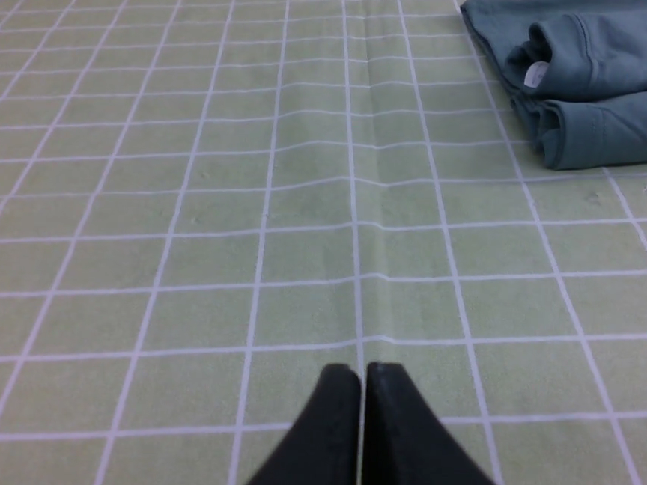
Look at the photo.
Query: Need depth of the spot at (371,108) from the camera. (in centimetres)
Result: 44.4 cm
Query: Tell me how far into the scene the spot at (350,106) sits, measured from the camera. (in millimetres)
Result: 447 mm
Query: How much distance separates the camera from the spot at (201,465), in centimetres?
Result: 25.1 cm
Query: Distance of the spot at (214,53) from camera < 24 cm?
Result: No
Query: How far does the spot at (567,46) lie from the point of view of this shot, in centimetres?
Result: 39.5 cm
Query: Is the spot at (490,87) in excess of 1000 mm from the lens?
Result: No
